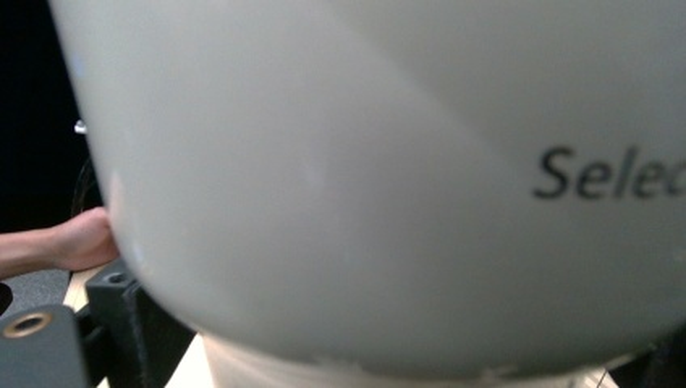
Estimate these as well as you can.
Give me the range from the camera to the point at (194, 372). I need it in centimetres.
about 31.9 cm

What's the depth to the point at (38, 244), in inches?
about 15.6 in

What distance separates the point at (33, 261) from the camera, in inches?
about 15.6 in

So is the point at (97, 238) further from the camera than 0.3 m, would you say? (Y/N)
Y

